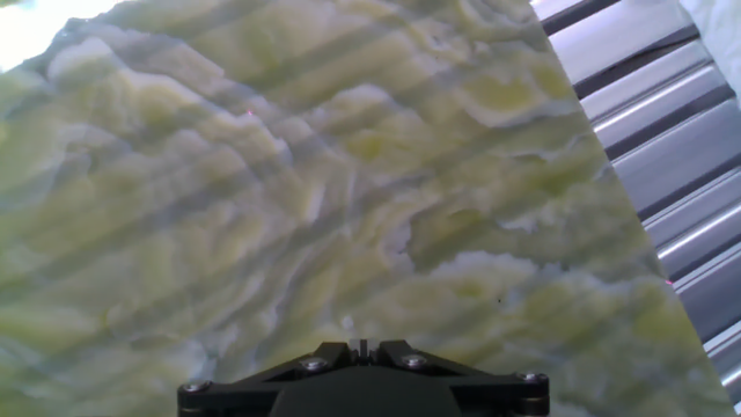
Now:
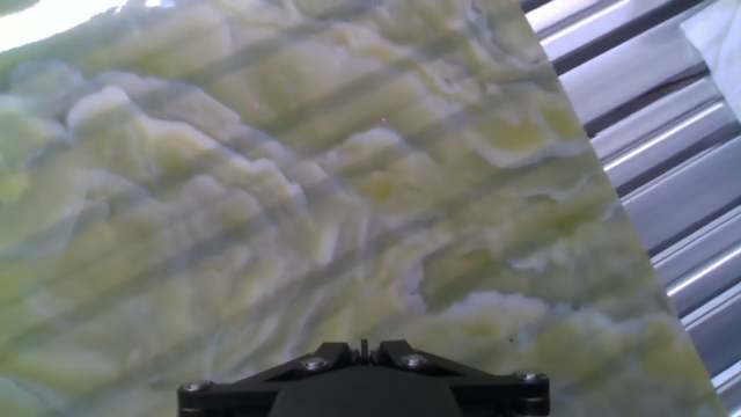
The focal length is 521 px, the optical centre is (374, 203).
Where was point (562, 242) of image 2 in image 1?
[551, 203]
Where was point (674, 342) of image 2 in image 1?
[664, 305]
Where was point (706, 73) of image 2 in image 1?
[696, 37]
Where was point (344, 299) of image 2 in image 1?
[330, 257]
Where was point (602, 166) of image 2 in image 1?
[592, 127]
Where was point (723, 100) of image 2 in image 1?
[713, 63]
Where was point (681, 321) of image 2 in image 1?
[672, 284]
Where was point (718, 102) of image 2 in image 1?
[708, 65]
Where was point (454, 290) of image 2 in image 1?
[442, 249]
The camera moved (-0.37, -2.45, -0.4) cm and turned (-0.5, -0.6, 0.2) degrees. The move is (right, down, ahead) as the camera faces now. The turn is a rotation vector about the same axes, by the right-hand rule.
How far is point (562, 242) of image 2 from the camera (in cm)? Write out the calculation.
In image 1: (551, 203)
Lens distortion: small
Corrected for the turn = (551, 203) rotated by (0.5, 0.6, -0.2) degrees = (557, 198)
Disparity in y = 198 - 242 = -44 px
Pixels from centre = 198 - 203 = -5 px
Depth = (focal length * move down - pixels from centre * move ahead) / disparity = (521 * (-2.45) - (-5) * (-0.4)) / (-44) = (-1276.45 - 2) / (-44) = -1278.45 / (-44) = 29.1 cm
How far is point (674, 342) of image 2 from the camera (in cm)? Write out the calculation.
In image 1: (664, 305)
Lens distortion: small
Corrected for the turn = (664, 305) rotated by (0.5, 0.6, -0.2) degrees = (671, 300)
Disparity in y = 300 - 342 = -42 px
Pixels from centre = 300 - 203 = 97 px
Depth = (focal length * move down - pixels from centre * move ahead) / disparity = (521 * (-2.45) - 97 * (-0.4)) / (-42) = (-1276.45 - (-38.8)) / (-42) = -1237.65 / (-42) = 29.5 cm
